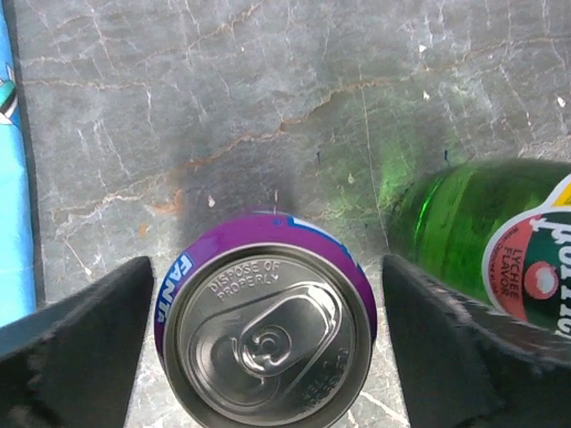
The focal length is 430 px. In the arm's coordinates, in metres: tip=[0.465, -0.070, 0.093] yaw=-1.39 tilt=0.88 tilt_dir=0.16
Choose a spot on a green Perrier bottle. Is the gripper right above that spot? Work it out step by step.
Green Perrier bottle: at (499, 237)
Spot straight below the gripper: (265, 265)
Gap right in the picture: about 0.067 m
Gap up in the picture: about 0.011 m
Picture right, in the arm's axes = (cos(yaw), sin(yaw)) = (cos(-1.39), sin(-1.39)) = (0.180, -0.984)
Picture up, in the arm's axes = (-sin(yaw), cos(yaw)) = (0.984, 0.180)
Move = gap right * picture right + gap up * picture up = 0.067 * (0.180, -0.984) + 0.011 * (0.984, 0.180) = (0.023, -0.064) m
Goal = tip + move = (0.465, -0.070) + (0.023, -0.064) = (0.488, -0.134) m
Length of the move = sqrt(0.023^2 + (-0.064)^2) = 0.068 m
Lined up (within 0.02 m)? 0.068 >= 0.02, so no
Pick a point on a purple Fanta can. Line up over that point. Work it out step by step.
Purple Fanta can: at (266, 327)
Spot straight below the gripper: (265, 265)
Gap right in the picture: about 0.000 m
Gap up in the picture: about -0.010 m
Picture right, in the arm's axes = (cos(yaw), sin(yaw)) = (cos(-1.39), sin(-1.39)) = (0.180, -0.984)
Picture up, in the arm's axes = (-sin(yaw), cos(yaw)) = (0.984, 0.180)
Move = gap right * picture right + gap up * picture up = 0.000 * (0.180, -0.984) + (-0.010) * (0.984, 0.180) = (-0.010, -0.002) m
Goal = tip + move = (0.465, -0.070) + (-0.010, -0.002) = (0.455, -0.072) m
Length of the move = sqrt((-0.010)^2 + (-0.002)^2) = 0.010 m
Lined up before the move (within 0.02 m)? 0.010 < 0.02, so yes
